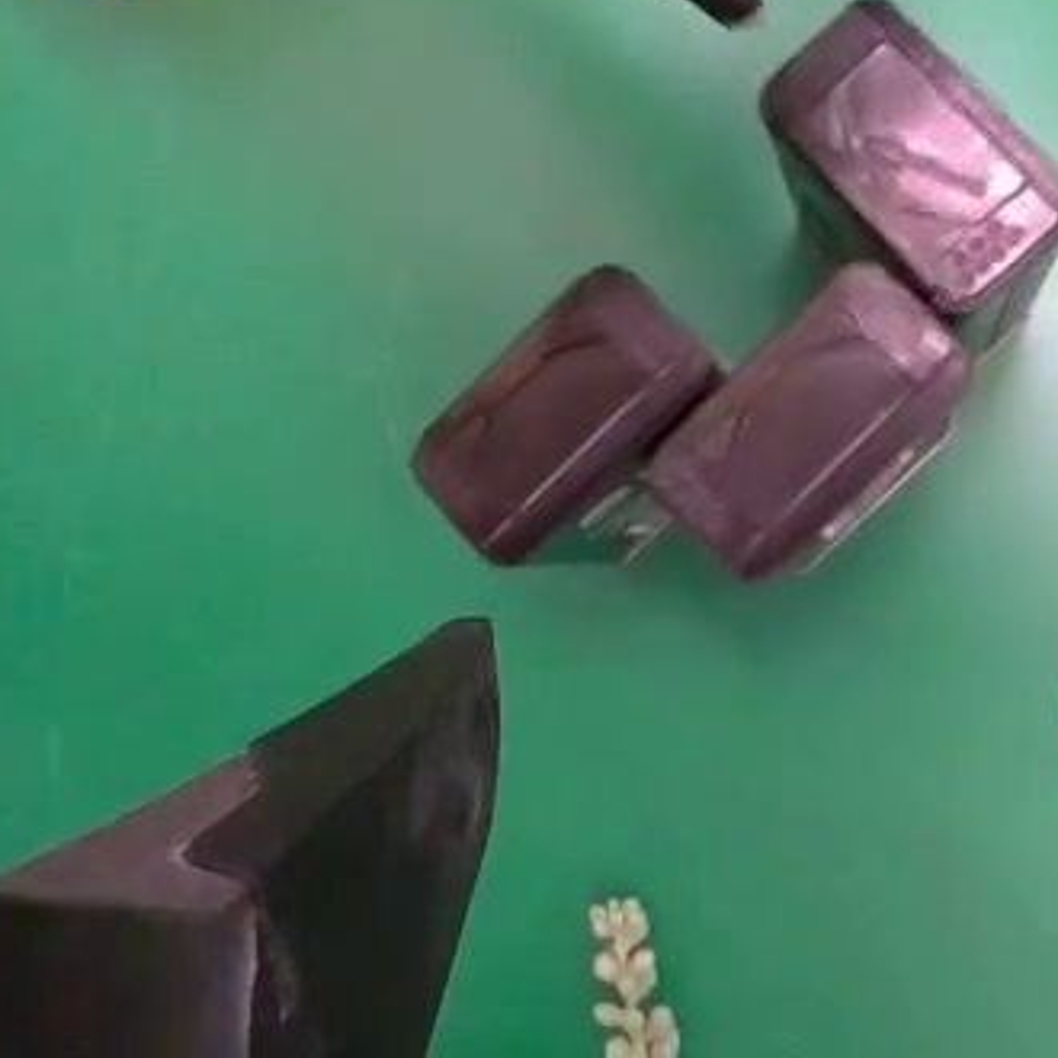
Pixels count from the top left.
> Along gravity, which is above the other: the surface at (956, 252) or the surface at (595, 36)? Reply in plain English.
Of the surface at (956, 252) and the surface at (595, 36), the surface at (956, 252) is higher.
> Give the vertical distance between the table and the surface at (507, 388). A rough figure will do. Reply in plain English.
Relative to the table, the height of the surface at (507, 388) is 81mm.
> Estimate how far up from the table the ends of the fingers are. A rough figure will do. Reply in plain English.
To bring its tips level with the table, the hand must descend 158mm.
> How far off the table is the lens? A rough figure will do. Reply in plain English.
The camera is 268mm above the table.
